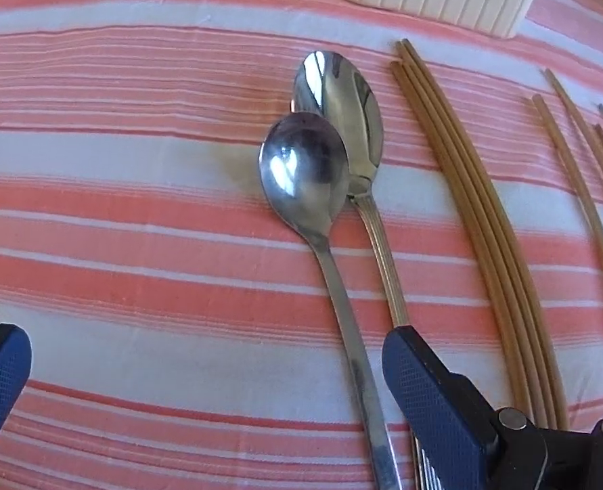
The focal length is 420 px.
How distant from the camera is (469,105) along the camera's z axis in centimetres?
21.2

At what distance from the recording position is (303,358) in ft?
0.443

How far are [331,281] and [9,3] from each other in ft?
0.893

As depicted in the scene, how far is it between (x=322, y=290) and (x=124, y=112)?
0.115m

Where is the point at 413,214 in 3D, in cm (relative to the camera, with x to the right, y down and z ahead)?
(4.7, -1.2, 17.0)

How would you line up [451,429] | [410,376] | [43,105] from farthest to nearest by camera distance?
[43,105], [410,376], [451,429]

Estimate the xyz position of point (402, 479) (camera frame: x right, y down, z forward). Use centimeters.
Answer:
(3.7, 7.7, 12.1)

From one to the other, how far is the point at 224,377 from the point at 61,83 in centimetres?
15.8

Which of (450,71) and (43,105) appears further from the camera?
(450,71)

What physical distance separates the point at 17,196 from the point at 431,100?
0.202 m

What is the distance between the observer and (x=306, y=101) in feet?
0.543

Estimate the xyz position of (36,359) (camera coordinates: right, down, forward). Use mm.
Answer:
(-85, 40, 114)

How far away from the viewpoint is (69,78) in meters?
0.171

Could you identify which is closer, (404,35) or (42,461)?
(42,461)

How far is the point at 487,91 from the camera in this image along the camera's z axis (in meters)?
0.223

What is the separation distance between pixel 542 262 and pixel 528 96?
0.403 feet

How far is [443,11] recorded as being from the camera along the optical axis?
0.246 meters

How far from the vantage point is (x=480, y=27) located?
255mm

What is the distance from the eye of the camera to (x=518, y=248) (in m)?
0.169

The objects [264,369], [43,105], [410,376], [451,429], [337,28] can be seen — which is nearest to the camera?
[451,429]

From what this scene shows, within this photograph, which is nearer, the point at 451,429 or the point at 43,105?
the point at 451,429

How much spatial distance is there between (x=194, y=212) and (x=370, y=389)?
3.53 inches

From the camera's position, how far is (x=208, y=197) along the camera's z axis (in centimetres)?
15.5
